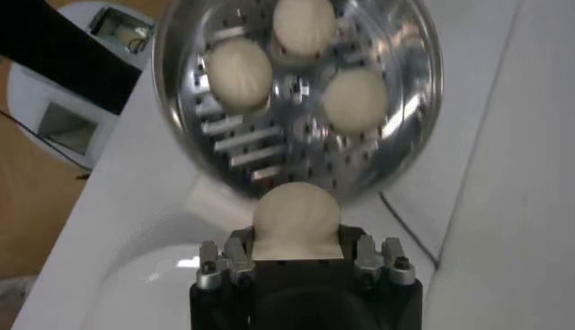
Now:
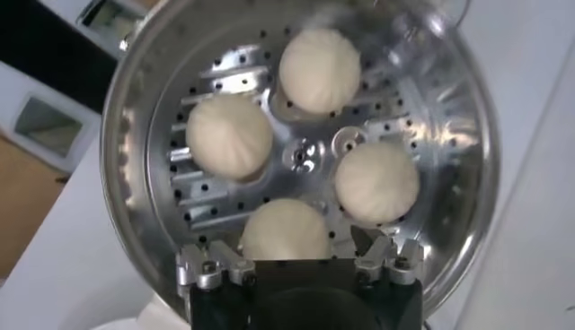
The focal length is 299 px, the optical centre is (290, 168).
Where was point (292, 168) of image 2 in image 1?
[289, 98]
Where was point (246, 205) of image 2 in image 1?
[256, 127]
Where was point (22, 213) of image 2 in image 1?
[45, 215]
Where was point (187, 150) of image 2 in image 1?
[208, 86]
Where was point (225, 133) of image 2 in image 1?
[238, 64]
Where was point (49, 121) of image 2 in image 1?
[68, 123]
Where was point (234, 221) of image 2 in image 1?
[248, 141]
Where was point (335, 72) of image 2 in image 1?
[315, 17]
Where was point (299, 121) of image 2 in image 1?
[292, 64]
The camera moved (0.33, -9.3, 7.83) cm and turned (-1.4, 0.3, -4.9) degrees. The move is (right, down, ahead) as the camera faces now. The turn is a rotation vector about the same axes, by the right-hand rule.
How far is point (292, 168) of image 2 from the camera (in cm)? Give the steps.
Match in image 1: (289, 98)
Lens distortion: small
Corrected for the turn = (289, 98) rotated by (1.4, -0.3, 4.9) degrees = (294, 90)
Parallax in y = 90 - 168 = -78 px
Pixels from centre = 90 - 168 = -78 px
Depth = (focal length * move down - pixels from centre * move ahead) / parallax = (299 * (-9.3) - (-78) * 7.83) / (-78) = (-2780.7 - (-610.74)) / (-78) = -2169.96 / (-78) = 27.8 cm
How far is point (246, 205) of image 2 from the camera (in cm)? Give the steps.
Match in image 1: (256, 127)
Lens distortion: small
Corrected for the turn = (256, 127) rotated by (1.4, -0.3, 4.9) degrees = (258, 117)
Parallax in y = 117 - 205 = -88 px
Pixels from centre = 117 - 168 = -51 px
Depth = (focal length * move down - pixels from centre * move ahead) / parallax = (299 * (-9.3) - (-51) * 7.83) / (-88) = (-2780.7 - (-399.33)) / (-88) = -2381.37 / (-88) = 27.1 cm
